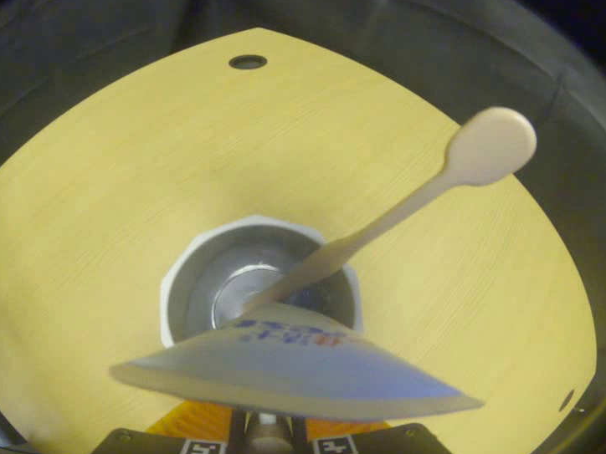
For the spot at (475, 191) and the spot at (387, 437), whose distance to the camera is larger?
the spot at (475, 191)
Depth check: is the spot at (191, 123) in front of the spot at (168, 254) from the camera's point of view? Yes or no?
no
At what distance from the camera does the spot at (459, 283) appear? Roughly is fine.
24 centimeters
